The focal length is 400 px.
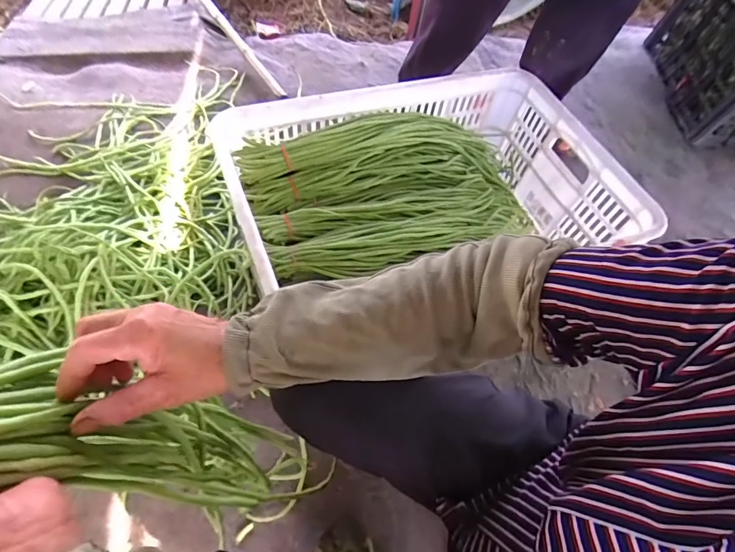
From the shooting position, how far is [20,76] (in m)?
1.111

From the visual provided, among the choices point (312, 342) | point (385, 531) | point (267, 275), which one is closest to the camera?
point (312, 342)

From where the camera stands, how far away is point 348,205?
68.0 cm

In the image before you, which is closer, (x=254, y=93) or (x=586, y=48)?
(x=586, y=48)

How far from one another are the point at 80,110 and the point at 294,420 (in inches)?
42.07

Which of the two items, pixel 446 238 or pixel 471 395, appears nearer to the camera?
pixel 471 395

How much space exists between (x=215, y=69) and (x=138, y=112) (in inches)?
11.74

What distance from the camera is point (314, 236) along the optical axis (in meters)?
0.660

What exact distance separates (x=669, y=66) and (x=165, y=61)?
1642mm

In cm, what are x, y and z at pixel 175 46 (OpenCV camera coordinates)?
(-60.5, -72.4, 127.3)

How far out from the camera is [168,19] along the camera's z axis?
1.305 m

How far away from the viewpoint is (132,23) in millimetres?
1295

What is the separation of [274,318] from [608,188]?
64.3cm

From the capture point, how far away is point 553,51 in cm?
97.4

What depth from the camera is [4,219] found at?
2.647 ft

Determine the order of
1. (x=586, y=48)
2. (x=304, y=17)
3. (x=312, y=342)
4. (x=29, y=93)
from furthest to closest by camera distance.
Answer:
(x=304, y=17) → (x=29, y=93) → (x=586, y=48) → (x=312, y=342)

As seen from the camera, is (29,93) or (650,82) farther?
(650,82)

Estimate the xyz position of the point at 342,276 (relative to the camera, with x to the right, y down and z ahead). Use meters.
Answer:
(-0.040, 0.001, 0.636)

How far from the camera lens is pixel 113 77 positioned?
44.93 inches

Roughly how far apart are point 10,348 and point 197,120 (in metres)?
0.712

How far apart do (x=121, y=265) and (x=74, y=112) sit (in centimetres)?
57.6

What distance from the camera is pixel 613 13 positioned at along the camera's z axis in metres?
0.884

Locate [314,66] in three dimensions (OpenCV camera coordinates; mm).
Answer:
(-160, -628, 1211)
